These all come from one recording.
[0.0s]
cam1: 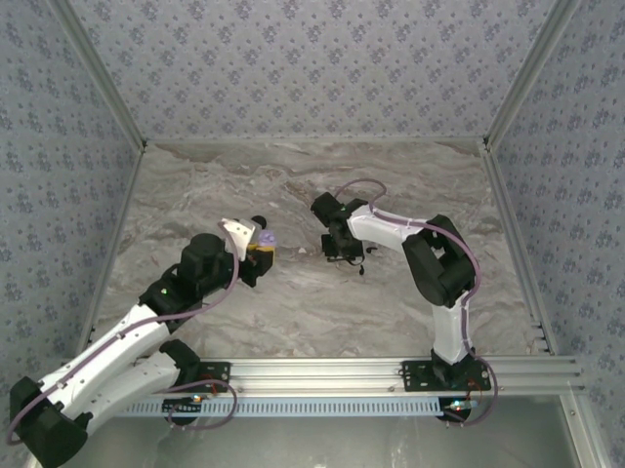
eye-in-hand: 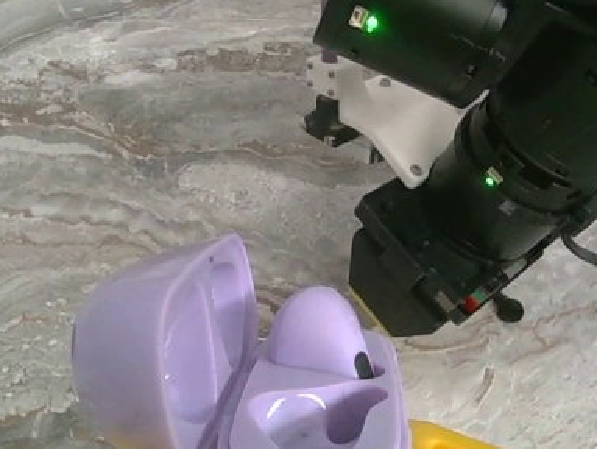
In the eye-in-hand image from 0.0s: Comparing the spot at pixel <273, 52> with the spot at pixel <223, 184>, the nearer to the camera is the spot at pixel <223, 184>.
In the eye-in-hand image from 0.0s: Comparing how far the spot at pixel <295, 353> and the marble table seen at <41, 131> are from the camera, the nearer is the spot at pixel <295, 353>.
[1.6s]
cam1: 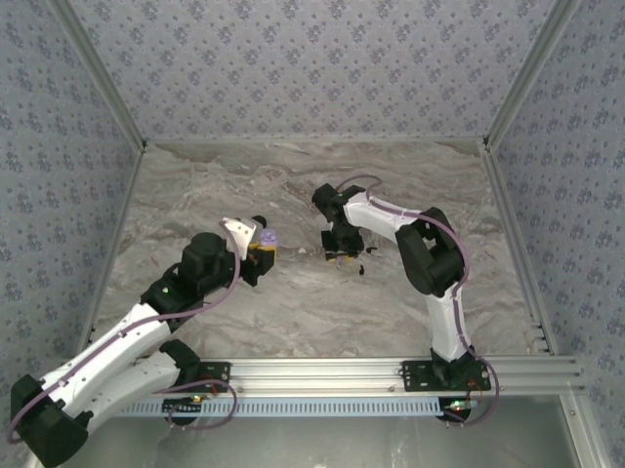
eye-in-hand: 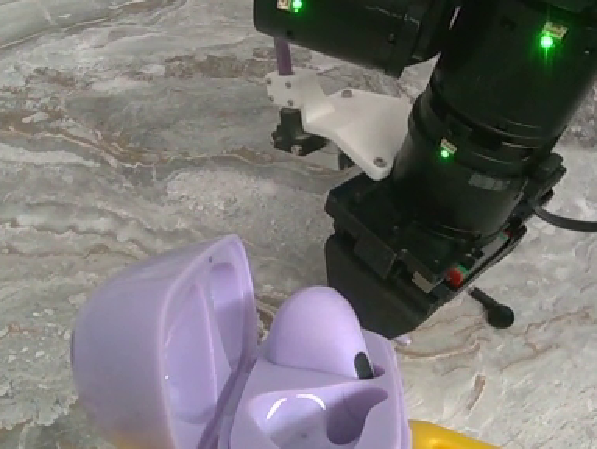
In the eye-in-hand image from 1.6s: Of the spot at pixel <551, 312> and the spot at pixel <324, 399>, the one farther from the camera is the spot at pixel <551, 312>.
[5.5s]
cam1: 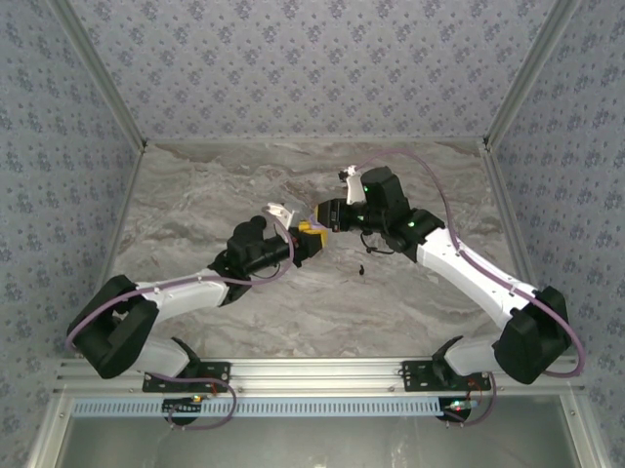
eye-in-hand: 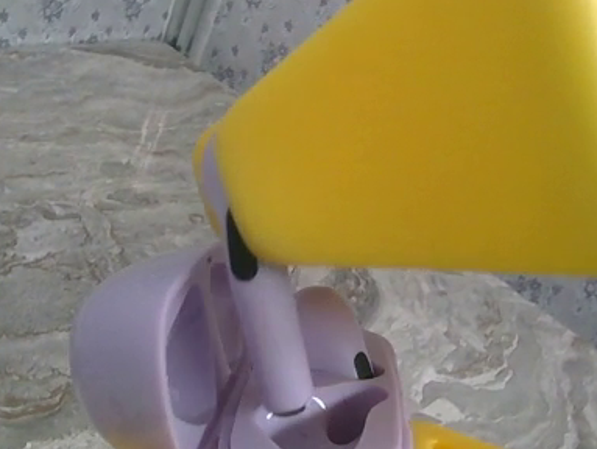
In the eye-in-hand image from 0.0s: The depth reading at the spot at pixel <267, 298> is 34.7 cm.
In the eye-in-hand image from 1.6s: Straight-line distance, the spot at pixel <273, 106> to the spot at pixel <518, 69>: 26.7 cm.
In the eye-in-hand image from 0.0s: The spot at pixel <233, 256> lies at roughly 8.7 cm from the camera.
